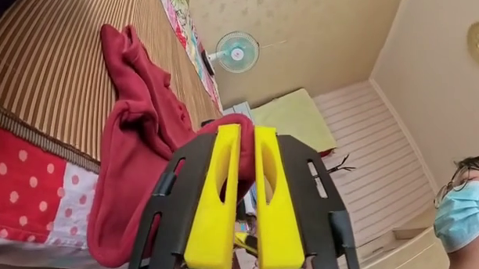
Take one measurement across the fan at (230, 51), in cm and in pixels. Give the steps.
Actual size ≈ 43.6 cm
Endpoints: (223, 36), (241, 72)
Size in the image = √((241 - 223)² + (72 - 36)²) = 40 px
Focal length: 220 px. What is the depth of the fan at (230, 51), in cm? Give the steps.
Depth = focal length · actual size / size in the image = 220 · 43.6 / 40 = 239.8 cm
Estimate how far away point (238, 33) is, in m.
2.14
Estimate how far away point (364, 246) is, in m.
2.98
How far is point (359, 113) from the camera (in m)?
3.82
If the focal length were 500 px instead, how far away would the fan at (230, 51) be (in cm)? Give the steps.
Depth = focal length · actual size / size in the image = 500 · 43.6 / 40 = 545.0 cm
